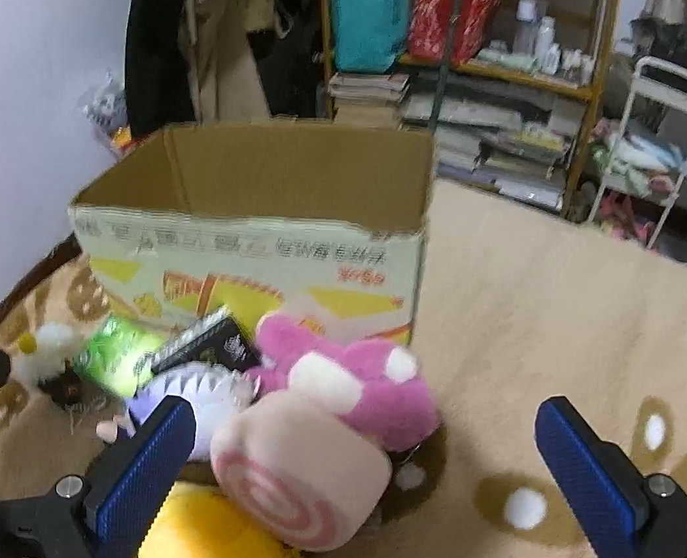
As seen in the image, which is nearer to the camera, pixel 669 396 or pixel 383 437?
pixel 383 437

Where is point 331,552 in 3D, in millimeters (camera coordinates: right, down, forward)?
(-9, 152, 187)

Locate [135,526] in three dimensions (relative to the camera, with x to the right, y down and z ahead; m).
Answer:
(-0.046, 0.053, 0.066)

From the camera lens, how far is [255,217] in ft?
1.256

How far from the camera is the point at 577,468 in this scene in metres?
0.074

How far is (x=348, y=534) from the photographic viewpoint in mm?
154

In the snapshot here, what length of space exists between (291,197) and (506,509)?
30.1cm

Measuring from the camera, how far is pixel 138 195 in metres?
0.311

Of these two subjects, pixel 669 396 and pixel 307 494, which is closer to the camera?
pixel 307 494

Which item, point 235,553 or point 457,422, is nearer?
point 235,553

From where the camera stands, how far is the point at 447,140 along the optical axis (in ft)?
3.203

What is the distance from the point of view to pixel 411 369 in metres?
0.211

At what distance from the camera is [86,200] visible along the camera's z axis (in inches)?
9.85

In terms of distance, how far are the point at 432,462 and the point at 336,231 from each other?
148 mm

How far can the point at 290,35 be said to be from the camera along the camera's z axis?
0.961m

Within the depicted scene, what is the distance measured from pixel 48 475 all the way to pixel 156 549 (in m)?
0.136

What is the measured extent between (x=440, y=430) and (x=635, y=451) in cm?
14.7

